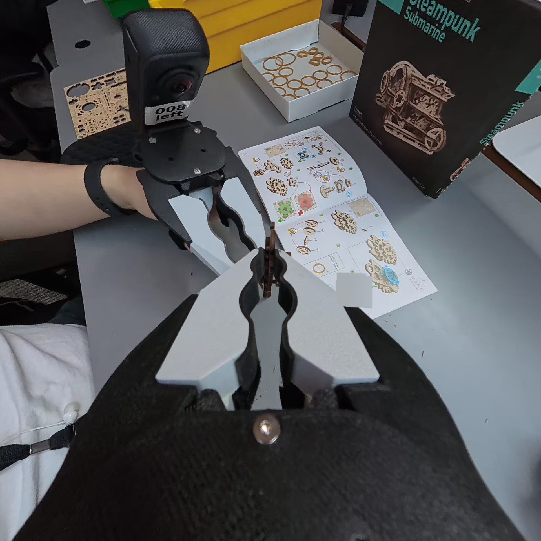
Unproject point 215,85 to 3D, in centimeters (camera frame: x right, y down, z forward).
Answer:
(-10.4, -34.7, 42.6)

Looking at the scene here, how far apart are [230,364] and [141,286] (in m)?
0.259

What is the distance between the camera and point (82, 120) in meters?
0.401

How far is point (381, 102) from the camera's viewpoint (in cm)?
30.8

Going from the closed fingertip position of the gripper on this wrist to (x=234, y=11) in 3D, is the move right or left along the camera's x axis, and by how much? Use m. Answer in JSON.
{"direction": "left", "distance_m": 0.059}

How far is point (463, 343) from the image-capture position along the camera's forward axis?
23.7cm

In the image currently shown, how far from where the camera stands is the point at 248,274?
0.108 metres

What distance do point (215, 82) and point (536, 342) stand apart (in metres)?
0.605

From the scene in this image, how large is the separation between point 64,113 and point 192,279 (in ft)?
1.413

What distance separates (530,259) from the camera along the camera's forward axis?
0.268m

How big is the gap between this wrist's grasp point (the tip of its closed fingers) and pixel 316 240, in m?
0.149

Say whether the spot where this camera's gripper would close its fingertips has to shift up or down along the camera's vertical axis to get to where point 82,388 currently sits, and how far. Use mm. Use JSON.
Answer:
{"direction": "down", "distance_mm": 150}

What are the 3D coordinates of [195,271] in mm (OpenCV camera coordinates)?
(-95, 1, 285)

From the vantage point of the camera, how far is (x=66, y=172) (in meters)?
0.250

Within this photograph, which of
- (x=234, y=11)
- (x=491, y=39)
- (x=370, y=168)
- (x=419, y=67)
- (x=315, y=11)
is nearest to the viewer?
(x=491, y=39)

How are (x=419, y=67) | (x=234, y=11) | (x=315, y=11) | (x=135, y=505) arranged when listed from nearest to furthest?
(x=135, y=505) → (x=419, y=67) → (x=234, y=11) → (x=315, y=11)

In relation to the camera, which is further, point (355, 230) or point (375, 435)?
point (355, 230)

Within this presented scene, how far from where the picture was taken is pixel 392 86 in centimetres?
28.2

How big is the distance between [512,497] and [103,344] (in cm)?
41.0

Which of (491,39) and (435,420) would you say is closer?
(435,420)

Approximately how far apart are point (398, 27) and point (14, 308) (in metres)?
0.866

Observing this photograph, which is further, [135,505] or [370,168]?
[370,168]

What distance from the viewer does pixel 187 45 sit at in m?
0.126

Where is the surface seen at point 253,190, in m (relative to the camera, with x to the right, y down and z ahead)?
(-0.016, -0.075, 0.215)

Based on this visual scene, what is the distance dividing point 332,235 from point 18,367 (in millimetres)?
378

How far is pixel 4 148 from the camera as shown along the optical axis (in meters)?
0.922

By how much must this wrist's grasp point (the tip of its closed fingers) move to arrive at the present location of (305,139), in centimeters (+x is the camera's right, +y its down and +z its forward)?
(5.7, -19.2, 20.2)
